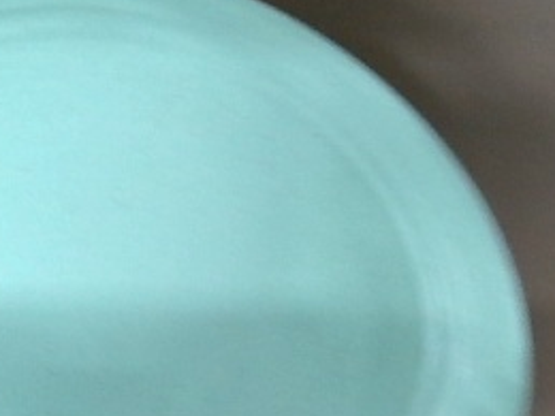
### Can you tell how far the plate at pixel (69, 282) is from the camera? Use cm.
About 21.1cm.

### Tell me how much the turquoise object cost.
The photo can't tell me what the turquoise object cost.

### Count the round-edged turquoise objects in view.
There is one round-edged turquoise object.

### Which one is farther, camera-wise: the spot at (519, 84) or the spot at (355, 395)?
The spot at (355, 395).

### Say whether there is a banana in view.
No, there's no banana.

